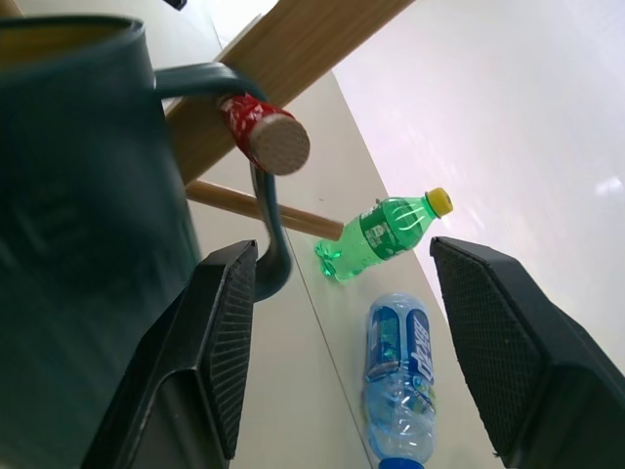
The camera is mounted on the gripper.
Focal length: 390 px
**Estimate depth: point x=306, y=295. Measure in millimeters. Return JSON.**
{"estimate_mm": 393}

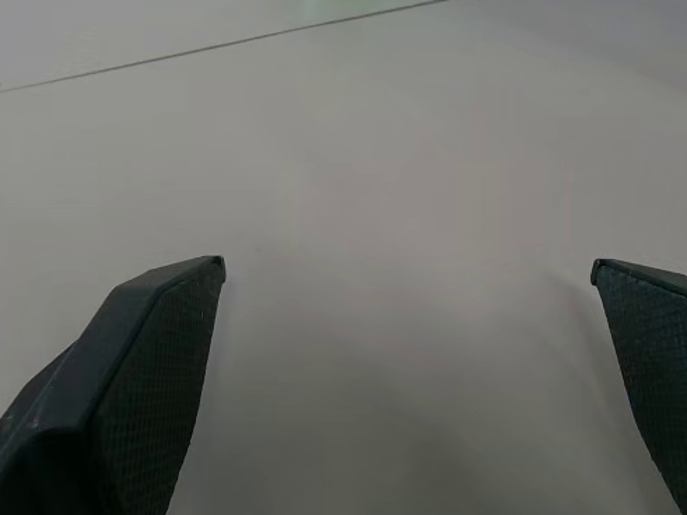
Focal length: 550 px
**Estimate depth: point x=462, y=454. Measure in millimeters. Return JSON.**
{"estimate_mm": 95}

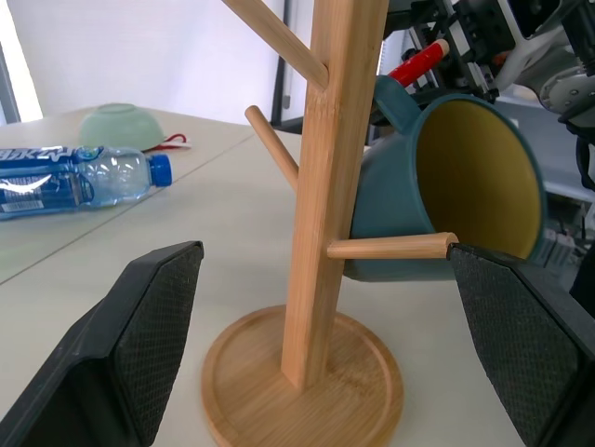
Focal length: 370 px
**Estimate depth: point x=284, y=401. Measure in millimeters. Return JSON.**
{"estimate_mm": 207}

